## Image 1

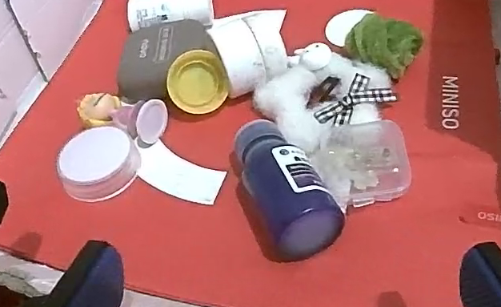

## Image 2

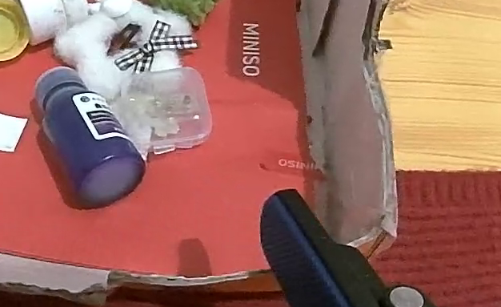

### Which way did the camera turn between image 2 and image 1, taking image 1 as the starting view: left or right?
Right

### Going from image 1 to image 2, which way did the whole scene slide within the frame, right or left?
Left

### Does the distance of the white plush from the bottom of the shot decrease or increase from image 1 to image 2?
Increase

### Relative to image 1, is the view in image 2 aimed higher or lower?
Lower

